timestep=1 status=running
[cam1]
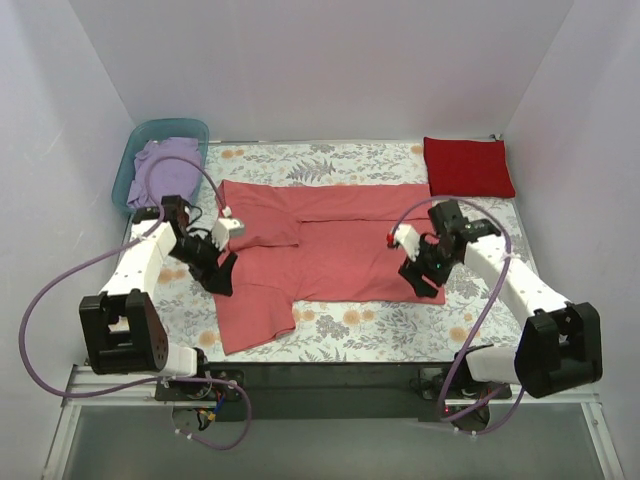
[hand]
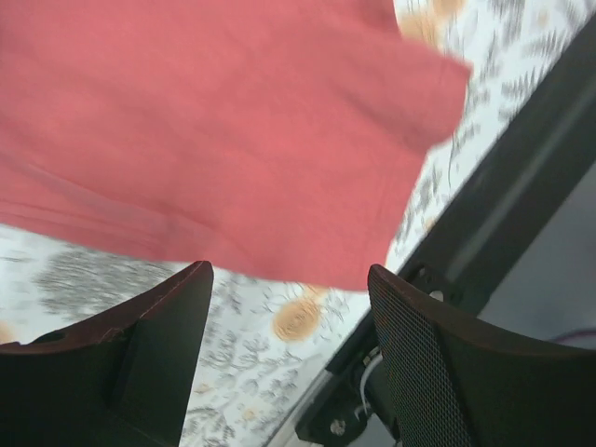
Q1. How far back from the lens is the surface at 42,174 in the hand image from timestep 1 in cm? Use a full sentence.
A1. The camera sees the surface at 42,174 in the hand image from timestep 1 at a depth of 19.3 cm.

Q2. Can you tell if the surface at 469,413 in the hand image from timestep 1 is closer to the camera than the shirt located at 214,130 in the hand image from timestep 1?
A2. yes

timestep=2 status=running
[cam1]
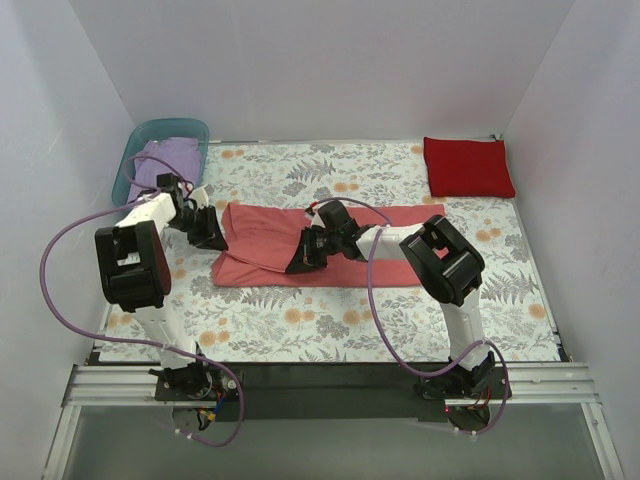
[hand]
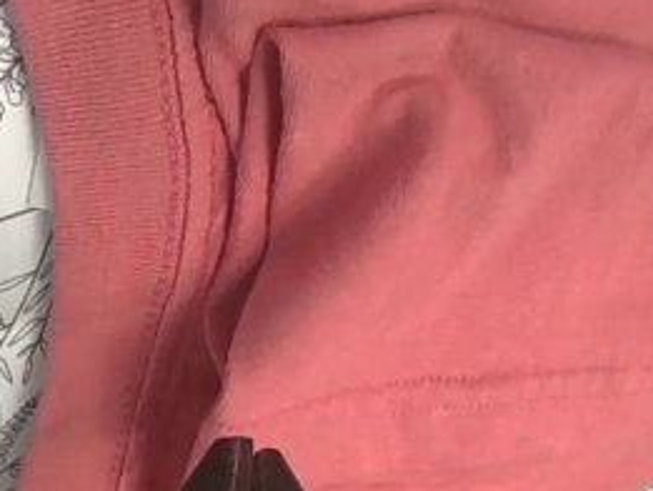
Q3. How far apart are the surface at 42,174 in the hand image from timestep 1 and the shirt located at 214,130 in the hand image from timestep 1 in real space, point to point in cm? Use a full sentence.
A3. The 3D distance between the surface at 42,174 in the hand image from timestep 1 and the shirt located at 214,130 in the hand image from timestep 1 comes to 9.5 cm.

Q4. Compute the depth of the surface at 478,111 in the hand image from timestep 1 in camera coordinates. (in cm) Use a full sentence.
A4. From where the picture was taken, the surface at 478,111 in the hand image from timestep 1 is about 28.1 cm away.

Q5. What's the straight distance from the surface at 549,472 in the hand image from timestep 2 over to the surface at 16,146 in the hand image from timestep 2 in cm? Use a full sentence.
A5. Measured in 3D, the distance from the surface at 549,472 in the hand image from timestep 2 to the surface at 16,146 in the hand image from timestep 2 is 14.5 cm.

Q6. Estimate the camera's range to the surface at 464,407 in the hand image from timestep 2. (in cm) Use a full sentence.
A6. The range from the camera to the surface at 464,407 in the hand image from timestep 2 is 20.3 cm.

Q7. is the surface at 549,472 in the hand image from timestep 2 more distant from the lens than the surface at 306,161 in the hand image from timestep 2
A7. yes

